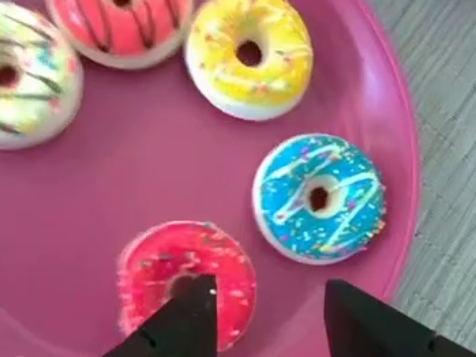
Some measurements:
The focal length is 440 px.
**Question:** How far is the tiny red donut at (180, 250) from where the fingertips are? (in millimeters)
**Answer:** 71 millimetres.

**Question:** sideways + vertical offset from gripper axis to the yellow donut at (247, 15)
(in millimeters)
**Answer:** Left by 6 millimetres; up by 72 millimetres.

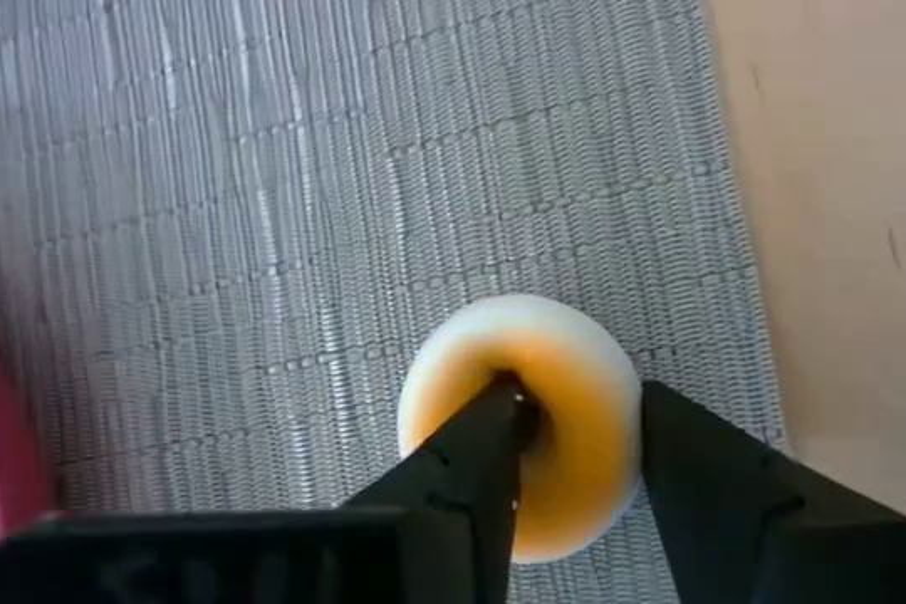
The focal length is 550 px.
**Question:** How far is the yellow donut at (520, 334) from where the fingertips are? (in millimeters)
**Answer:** 23 millimetres.

